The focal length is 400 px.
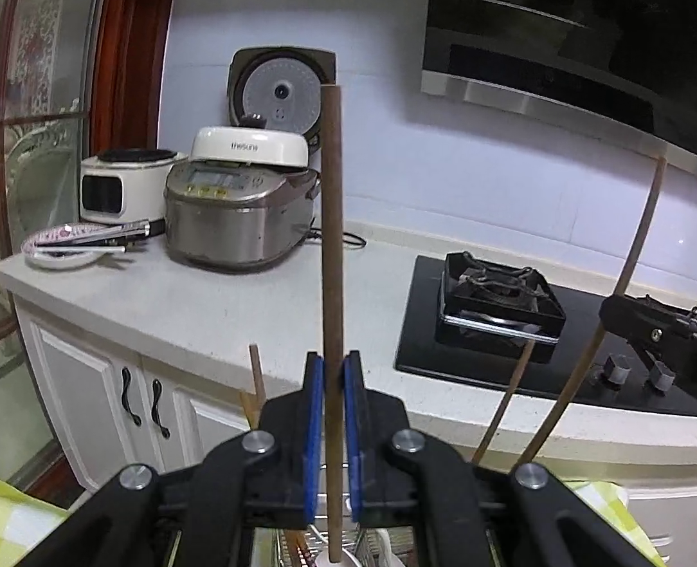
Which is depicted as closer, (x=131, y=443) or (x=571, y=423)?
(x=571, y=423)

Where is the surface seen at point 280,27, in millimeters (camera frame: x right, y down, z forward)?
(-168, -640, 838)

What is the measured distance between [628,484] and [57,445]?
150.5cm

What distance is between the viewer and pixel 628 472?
42.7 cm

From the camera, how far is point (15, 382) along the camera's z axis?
782mm

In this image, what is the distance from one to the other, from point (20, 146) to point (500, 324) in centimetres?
111.1

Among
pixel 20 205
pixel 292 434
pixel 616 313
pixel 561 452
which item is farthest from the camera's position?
pixel 20 205

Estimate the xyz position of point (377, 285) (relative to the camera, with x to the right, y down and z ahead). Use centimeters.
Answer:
(5.3, 0.4, 73.1)

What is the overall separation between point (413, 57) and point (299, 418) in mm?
918

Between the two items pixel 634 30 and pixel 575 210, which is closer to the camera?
pixel 634 30

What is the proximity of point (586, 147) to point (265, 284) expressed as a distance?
31.22 inches

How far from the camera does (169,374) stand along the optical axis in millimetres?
538

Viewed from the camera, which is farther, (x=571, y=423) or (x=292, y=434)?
(x=571, y=423)

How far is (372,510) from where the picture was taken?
0.232ft

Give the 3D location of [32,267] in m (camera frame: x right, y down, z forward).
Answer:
(-0.604, -0.024, 0.583)

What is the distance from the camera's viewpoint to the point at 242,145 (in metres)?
0.621

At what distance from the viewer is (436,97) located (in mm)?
833

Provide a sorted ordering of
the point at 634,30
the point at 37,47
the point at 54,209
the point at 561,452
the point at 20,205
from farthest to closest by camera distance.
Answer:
the point at 54,209 → the point at 20,205 → the point at 37,47 → the point at 634,30 → the point at 561,452

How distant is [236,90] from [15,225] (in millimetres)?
662

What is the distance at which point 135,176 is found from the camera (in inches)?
27.51

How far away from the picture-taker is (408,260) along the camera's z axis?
87.5 cm

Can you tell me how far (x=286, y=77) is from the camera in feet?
2.691

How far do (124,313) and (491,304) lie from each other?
1.858ft
